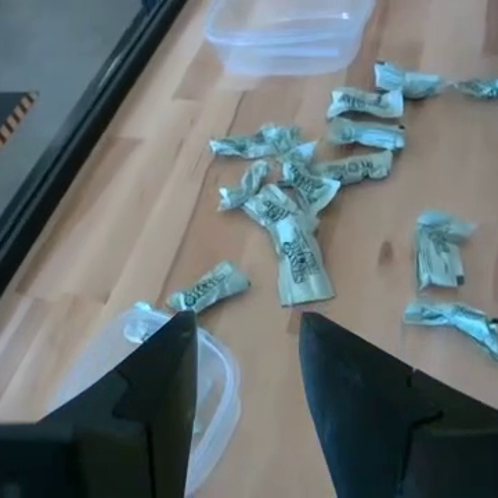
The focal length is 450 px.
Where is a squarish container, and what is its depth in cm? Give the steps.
Location: (277, 36)
Endpoints: (208, 38), (360, 38)
Apparent size = 360 - 208 = 152 px
Real size: about 12.9 cm
Distance = focal length * real size / apparent size = 450 * 12.9 / 152 = 38.2 cm
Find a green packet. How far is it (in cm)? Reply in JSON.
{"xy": [430, 313], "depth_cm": 24.8}
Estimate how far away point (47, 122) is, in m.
2.052
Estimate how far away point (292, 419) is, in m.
0.247
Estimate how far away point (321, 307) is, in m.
0.277
